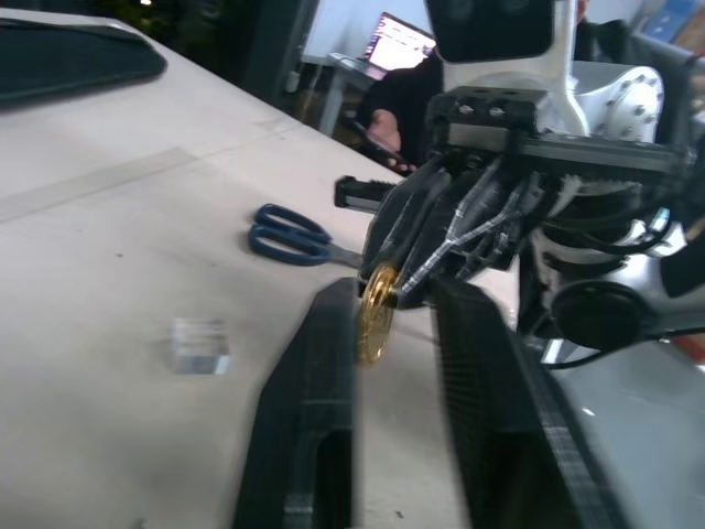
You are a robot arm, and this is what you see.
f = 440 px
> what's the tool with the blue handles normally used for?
It's a pair of scissors, used for cutting things like paper or tape.
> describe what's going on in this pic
A wrist camera looks past its dark gripper jaws at a gold disc held near another robot arm's gripper, over a pale table with a few items on it and a person and laptop behind.
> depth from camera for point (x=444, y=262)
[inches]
4.0
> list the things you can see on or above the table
There's a pair of scissors, a small clear block, a gold coin-like disc, a black object at the table's edge, the dark gripper jaws and another robot arm.
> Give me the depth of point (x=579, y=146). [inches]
5.0
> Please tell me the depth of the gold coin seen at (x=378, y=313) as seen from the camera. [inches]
3.6
